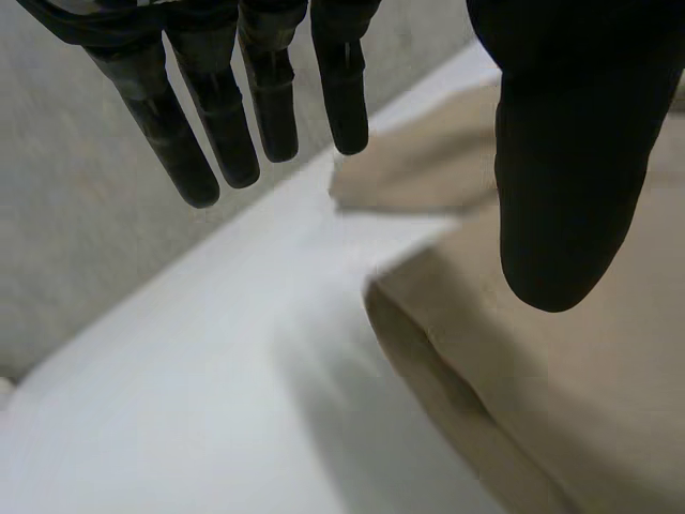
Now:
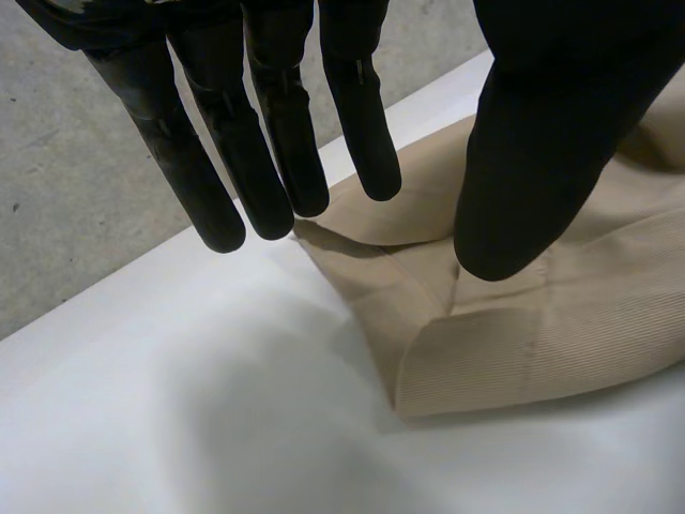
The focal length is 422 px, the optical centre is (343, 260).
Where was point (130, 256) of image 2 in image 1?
[245, 205]
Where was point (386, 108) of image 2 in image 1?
[449, 60]
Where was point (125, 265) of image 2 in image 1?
[242, 211]
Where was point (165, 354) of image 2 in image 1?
[261, 272]
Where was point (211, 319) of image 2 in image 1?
[286, 252]
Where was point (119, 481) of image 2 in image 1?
[238, 329]
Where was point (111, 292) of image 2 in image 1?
[234, 232]
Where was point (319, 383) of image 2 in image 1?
[329, 287]
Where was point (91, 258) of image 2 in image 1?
[220, 208]
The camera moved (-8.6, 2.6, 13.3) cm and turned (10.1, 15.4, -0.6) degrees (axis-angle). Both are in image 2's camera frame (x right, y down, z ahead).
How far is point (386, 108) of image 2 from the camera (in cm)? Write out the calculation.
In image 1: (449, 60)
Lens distortion: small
Corrected for the turn = (449, 60) rotated by (-10.1, -15.4, 0.6) degrees = (332, 150)
Parallax in x = 332 - 386 = -54 px
Pixels from centre = 332 - 343 = -11 px
Depth = (focal length · move right - pixels from centre · move ahead) / parallax = (422 · (-8.6) - (-11) · 13.3) / (-54) = (-3629.2 - (-146.3)) / (-54) = -3482.9 / (-54) = 64.5 cm
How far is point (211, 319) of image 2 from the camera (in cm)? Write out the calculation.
In image 1: (286, 252)
Lens distortion: small
Corrected for the turn = (286, 252) rotated by (-10.1, -15.4, 0.6) degrees = (161, 328)
Parallax in x = 161 - 211 = -50 px
Pixels from centre = 161 - 343 = -182 px
Depth = (focal length · move right - pixels from centre · move ahead) / parallax = (422 · (-8.6) - (-182) · 13.3) / (-50) = (-3629.2 - (-2420.6)) / (-50) = -1208.6 / (-50) = 24.2 cm
